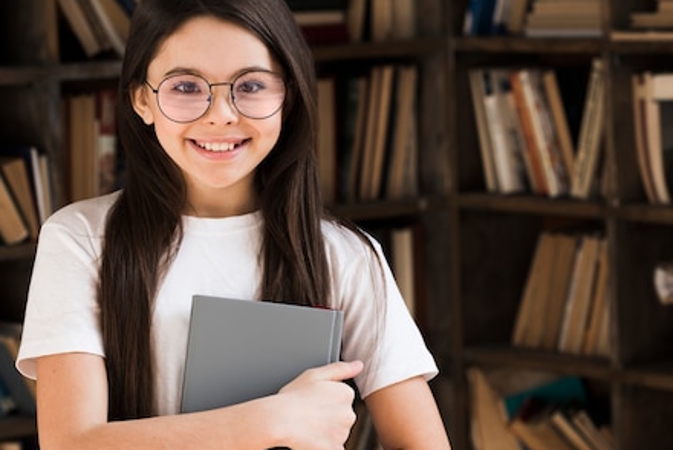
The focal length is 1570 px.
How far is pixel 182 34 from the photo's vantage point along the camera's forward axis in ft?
5.23

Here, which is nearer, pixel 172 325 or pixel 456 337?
pixel 172 325

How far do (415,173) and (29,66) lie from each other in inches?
38.7

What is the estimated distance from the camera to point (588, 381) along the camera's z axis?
364 centimetres

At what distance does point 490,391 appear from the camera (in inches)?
142

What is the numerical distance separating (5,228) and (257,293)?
4.77ft

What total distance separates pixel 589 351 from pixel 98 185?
3.70 feet

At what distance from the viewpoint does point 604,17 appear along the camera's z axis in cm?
321

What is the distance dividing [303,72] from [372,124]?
1.88 m

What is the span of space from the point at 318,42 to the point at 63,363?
1.97 m

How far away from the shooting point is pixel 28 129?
3.09 m

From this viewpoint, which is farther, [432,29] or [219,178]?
[432,29]

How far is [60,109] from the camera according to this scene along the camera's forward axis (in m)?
3.05

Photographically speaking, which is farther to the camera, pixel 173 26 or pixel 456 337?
pixel 456 337

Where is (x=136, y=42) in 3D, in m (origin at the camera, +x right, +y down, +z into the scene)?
(-0.21, -0.19, 1.64)

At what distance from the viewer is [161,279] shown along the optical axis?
1636 mm

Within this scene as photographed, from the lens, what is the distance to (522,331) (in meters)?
3.59

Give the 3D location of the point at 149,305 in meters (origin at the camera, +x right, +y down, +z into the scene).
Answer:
(-0.19, 0.08, 1.62)

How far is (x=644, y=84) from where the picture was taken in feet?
10.6

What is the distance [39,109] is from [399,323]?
5.03ft

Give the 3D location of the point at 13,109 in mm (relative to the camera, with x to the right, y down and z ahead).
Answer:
(-641, -229, 3115)
